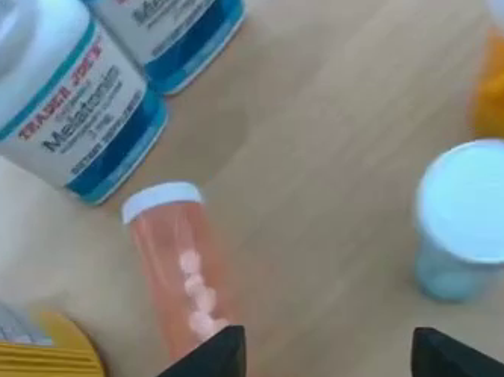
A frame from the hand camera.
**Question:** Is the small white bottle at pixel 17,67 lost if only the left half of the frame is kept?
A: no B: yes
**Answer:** A

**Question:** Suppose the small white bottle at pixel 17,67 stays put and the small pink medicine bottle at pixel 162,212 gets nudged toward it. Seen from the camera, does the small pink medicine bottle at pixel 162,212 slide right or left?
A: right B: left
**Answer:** B

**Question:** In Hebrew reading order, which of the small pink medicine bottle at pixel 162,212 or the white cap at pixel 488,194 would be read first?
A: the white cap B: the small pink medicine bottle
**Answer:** A

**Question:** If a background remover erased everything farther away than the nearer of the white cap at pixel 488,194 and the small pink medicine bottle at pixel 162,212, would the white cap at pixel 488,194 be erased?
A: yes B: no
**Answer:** B

